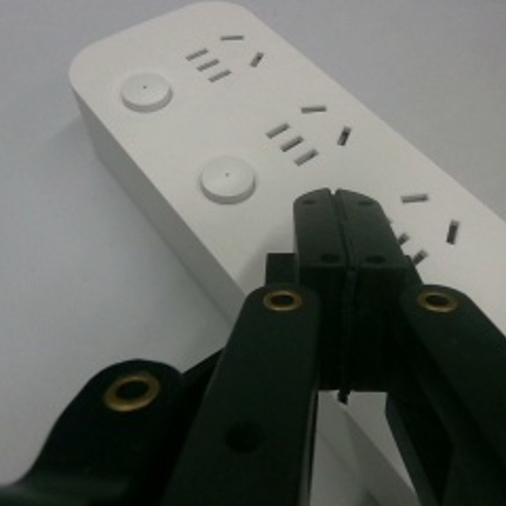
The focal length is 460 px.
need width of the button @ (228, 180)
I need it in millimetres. I'd say 14 millimetres.
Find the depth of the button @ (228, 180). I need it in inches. It's 4.7 inches away.
